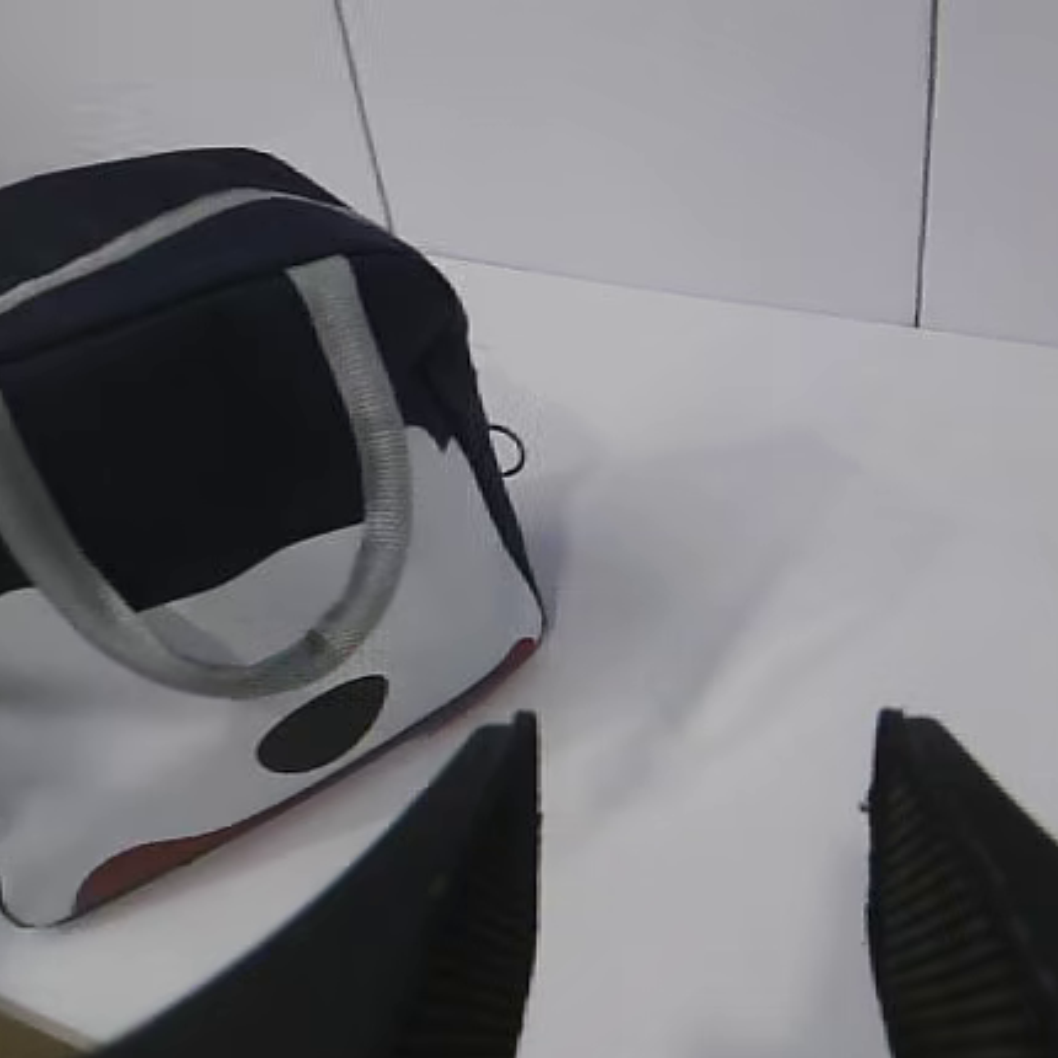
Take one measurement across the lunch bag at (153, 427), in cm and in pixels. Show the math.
True span: about 24.8 cm
Edge pixels: (81, 169), (262, 819)
Apparent span = sqrt((262 - 81)^2 + (819 - 169)^2) = 675 px
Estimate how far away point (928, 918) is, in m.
0.097
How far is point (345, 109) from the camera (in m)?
0.854
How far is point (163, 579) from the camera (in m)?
0.388
